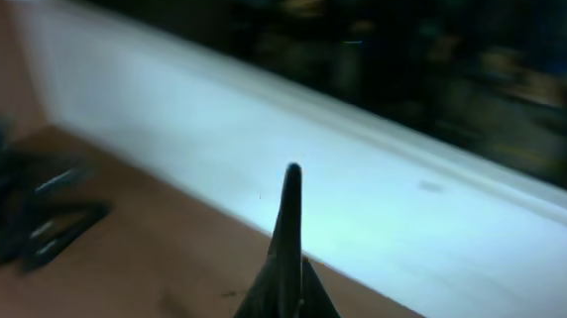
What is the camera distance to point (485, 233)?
56.8cm

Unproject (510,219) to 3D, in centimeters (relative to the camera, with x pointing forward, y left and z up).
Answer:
(53.6, -38.5, -10.3)

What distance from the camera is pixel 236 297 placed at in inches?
27.13

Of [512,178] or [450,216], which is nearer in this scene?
[512,178]

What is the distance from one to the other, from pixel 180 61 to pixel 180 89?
64 millimetres

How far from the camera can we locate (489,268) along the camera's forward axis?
60.0 centimetres

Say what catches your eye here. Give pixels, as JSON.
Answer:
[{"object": "thin black strand", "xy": [291, 191]}]

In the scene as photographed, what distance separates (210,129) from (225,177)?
0.13 meters

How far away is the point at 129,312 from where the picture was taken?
0.63m

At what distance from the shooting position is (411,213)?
0.61 m

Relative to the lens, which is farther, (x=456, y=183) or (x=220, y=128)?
(x=220, y=128)

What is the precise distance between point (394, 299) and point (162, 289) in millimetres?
522

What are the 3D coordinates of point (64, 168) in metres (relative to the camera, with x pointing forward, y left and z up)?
(0.393, 0.265, -0.012)

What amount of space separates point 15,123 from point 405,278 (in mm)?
1132

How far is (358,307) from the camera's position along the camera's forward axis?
0.72 meters

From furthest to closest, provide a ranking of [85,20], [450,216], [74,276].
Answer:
1. [85,20]
2. [74,276]
3. [450,216]

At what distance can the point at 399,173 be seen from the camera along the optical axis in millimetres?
585

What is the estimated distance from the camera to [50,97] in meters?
0.97
